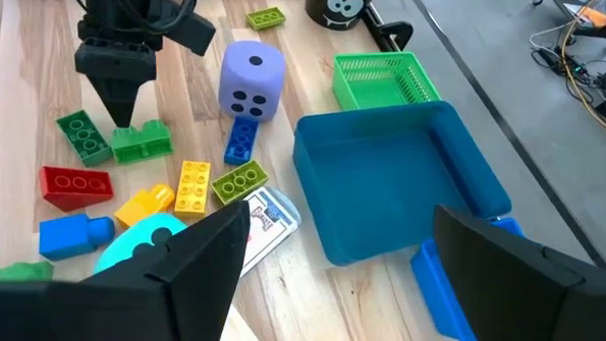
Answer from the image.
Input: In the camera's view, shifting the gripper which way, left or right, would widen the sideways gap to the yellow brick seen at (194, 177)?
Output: right
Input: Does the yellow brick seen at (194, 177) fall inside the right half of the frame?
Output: no
